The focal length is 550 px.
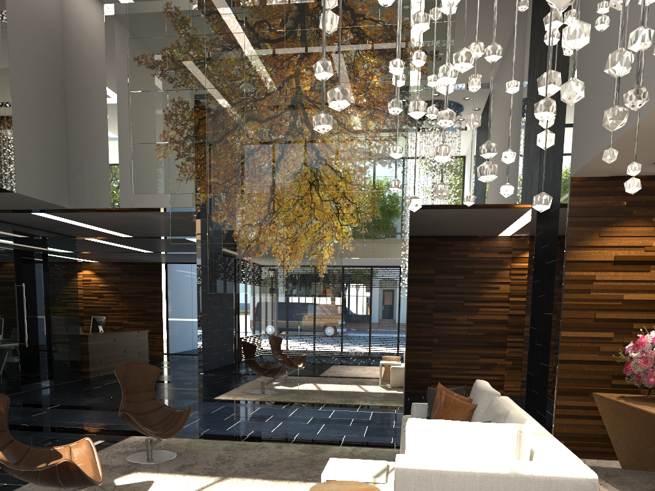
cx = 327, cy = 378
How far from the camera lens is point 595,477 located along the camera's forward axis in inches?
110

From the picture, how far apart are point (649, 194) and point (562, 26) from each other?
83.3 inches

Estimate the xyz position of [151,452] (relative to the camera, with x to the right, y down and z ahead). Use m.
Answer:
(-1.73, 0.73, 5.43)

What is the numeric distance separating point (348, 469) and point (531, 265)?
15.0 ft

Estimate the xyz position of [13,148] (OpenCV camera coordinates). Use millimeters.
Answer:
(-3668, -2690, 6448)

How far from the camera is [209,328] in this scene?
748cm

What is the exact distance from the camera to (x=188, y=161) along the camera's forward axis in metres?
6.31

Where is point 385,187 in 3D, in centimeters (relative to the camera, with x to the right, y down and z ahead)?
(63, -209, 604)

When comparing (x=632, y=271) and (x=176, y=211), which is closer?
(x=632, y=271)

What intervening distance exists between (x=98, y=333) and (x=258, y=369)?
6.06 m

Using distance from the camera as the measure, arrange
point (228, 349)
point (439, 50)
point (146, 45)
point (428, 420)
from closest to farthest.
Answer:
point (428, 420) < point (439, 50) < point (146, 45) < point (228, 349)

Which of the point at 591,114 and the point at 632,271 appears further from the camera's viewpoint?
the point at 632,271

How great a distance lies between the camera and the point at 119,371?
17.8 feet

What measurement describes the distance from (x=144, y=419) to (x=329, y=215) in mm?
2965

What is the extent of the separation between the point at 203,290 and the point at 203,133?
2001 mm

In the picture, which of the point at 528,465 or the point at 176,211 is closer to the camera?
the point at 528,465

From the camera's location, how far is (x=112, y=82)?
23.8 ft

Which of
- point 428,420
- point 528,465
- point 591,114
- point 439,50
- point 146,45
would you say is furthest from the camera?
point 146,45

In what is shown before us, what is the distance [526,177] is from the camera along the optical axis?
21.9ft

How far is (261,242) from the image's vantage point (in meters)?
6.31

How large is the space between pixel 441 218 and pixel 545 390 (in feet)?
10.4

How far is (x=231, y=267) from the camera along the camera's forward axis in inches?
252

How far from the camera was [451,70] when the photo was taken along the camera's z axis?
121cm
